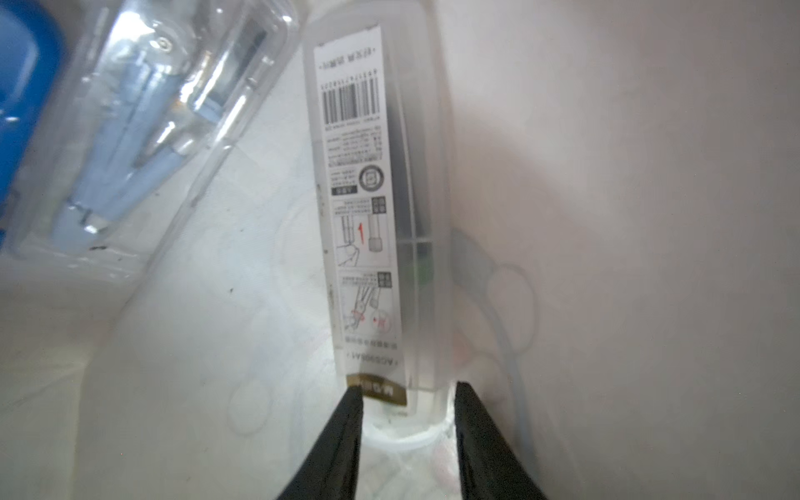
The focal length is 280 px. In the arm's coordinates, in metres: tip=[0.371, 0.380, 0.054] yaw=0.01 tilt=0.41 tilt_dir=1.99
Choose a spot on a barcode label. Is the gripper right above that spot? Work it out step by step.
Barcode label: pixel (351, 101)
Spot straight below the gripper: (408, 377)
Offset right in the picture ≈ -0.017 m
Offset up in the picture ≈ 0.094 m
Picture right, in the arm's axes = (cos(yaw), sin(yaw)) = (cos(0.01), sin(0.01)) = (1.000, 0.010)
Picture up, in the arm's axes = (-sin(yaw), cos(yaw)) = (-0.010, 1.000)
Move = offset right · picture right + offset up · picture up = -0.017 · (1.000, 0.010) + 0.094 · (-0.010, 1.000) = (-0.018, 0.094) m
New position = tip + move = (0.371, 0.380) + (-0.018, 0.094) = (0.353, 0.474) m
Length of the move = √((-0.018)² + 0.094²) = 0.096 m
Lined up (within 0.02 m)? 0.096 ≥ 0.02, so no
